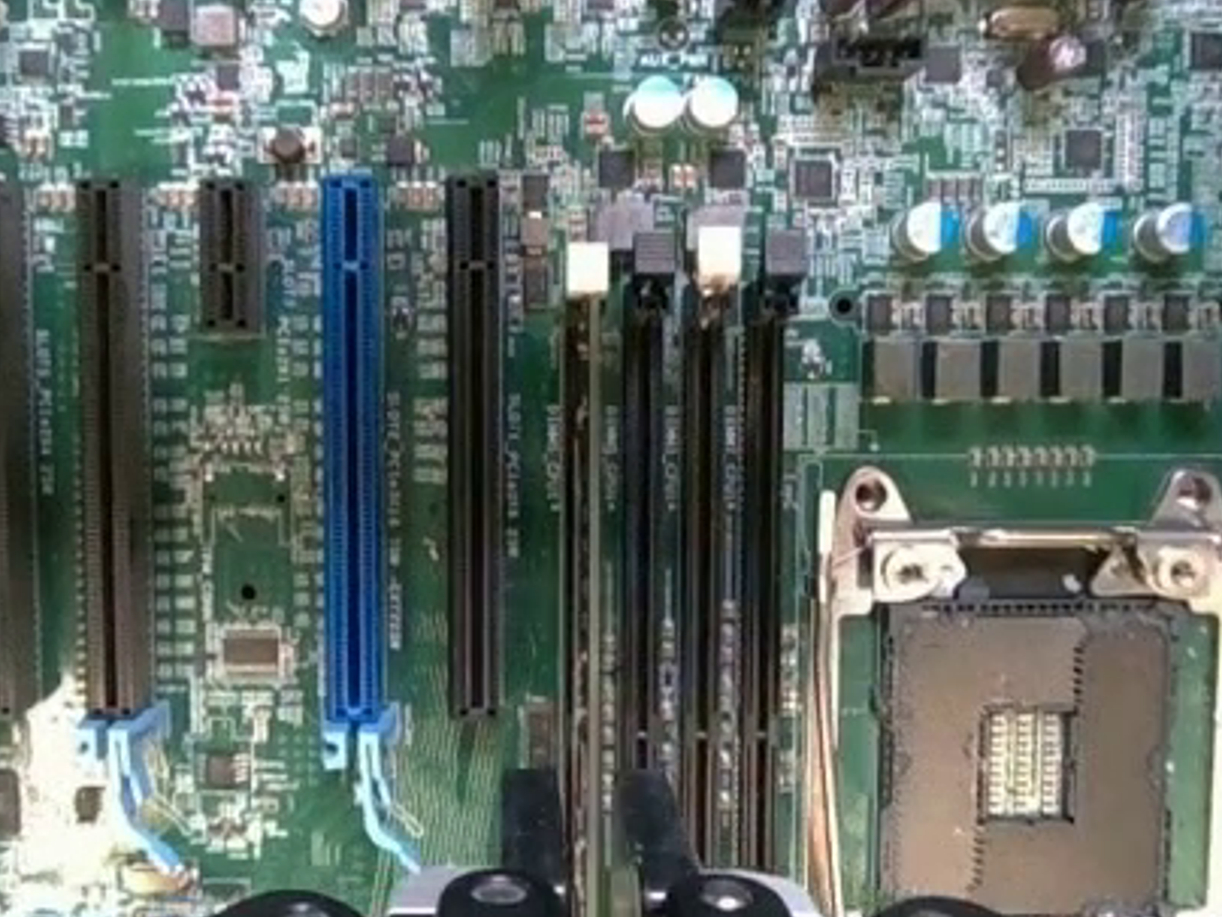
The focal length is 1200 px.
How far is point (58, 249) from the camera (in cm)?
20.2
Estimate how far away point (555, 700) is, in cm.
20.6
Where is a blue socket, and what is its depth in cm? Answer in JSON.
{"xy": [352, 455], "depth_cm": 19.9}
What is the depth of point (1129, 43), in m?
0.199
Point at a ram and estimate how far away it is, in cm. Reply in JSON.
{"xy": [585, 546], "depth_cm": 20.2}
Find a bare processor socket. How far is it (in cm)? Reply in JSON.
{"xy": [1029, 746], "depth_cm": 20.5}
